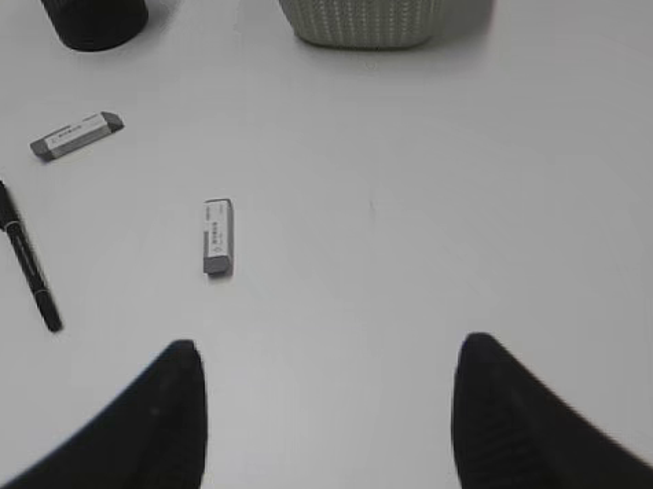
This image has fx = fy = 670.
- Distance of the spot at <118, 289> from the lens?
- 41.7 cm
- Is it the case that the spot at <562, 285> is closer to the camera than the spot at <347, 103>? Return a boolean.
- true
- Using depth, how far is the basket at pixel <371, 2> from the spot at <118, 289>?
- 26.1 cm
- What is the true 3D distance from the spot at <627, 191> to the spot at <347, 103>?
- 20.0 cm
- What distance is there between the spot at <281, 243> and the spot at <613, 47>?
- 29.3 cm
